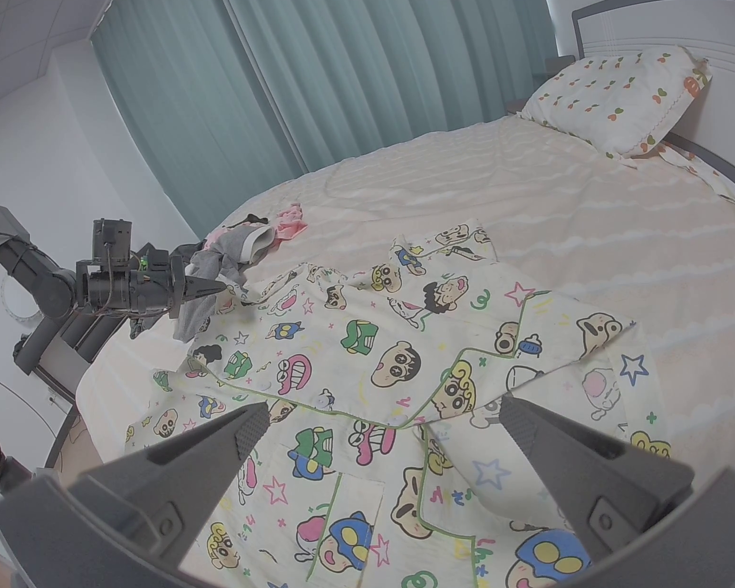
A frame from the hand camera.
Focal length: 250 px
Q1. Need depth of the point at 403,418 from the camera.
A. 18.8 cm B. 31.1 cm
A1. A. 18.8 cm

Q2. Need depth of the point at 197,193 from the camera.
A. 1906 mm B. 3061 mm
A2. A. 1906 mm

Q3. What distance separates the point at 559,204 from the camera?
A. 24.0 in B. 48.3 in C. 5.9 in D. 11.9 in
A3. D. 11.9 in

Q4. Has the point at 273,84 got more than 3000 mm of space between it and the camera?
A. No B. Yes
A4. A. No

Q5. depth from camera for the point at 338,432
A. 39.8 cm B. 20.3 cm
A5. B. 20.3 cm

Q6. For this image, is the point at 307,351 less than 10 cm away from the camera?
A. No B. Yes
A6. A. No

